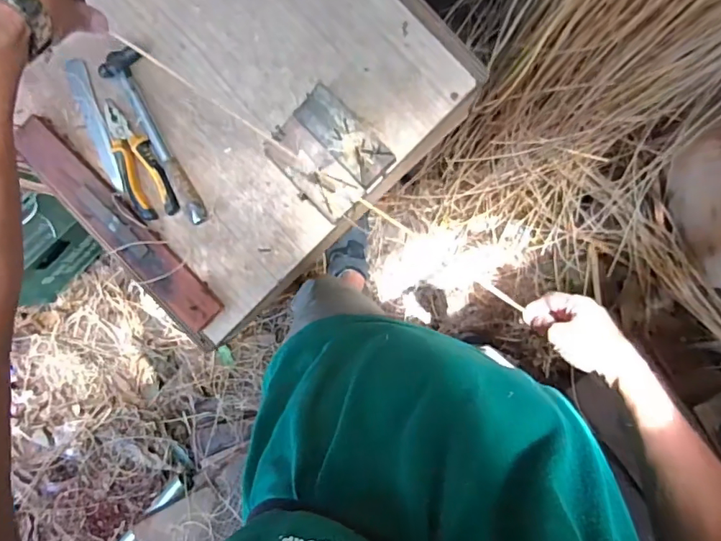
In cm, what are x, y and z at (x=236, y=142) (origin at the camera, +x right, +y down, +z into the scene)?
(-15.8, -16.0, 62.5)

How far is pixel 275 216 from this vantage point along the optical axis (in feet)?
2.052

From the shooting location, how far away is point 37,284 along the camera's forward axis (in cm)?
126.7

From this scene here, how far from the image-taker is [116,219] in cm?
61.0

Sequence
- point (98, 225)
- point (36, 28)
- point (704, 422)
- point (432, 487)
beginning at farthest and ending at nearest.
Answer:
1. point (704, 422)
2. point (98, 225)
3. point (36, 28)
4. point (432, 487)

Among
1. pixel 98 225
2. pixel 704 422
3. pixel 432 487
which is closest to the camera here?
pixel 432 487

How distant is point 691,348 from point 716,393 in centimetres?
12.0

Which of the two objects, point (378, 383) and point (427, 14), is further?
point (427, 14)

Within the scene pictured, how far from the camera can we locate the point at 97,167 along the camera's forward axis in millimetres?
630

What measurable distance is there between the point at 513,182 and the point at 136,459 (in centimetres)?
129.5

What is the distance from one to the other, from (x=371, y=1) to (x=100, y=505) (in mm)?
1526

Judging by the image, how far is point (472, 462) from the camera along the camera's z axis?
0.293 metres

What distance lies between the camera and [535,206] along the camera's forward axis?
1238 millimetres

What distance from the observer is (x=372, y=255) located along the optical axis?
1.298 meters

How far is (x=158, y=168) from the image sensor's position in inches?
24.28

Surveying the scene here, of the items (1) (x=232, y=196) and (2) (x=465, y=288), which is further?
(2) (x=465, y=288)

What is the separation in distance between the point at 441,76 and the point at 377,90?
0.077 meters

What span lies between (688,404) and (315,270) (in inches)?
37.80

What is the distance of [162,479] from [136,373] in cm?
32.2

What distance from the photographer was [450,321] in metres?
1.326

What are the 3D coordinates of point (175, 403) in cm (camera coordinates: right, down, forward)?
(-53.5, 38.7, 138.0)

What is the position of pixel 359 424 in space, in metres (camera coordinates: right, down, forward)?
(-0.001, 0.108, 0.339)

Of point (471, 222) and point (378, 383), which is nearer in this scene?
point (378, 383)
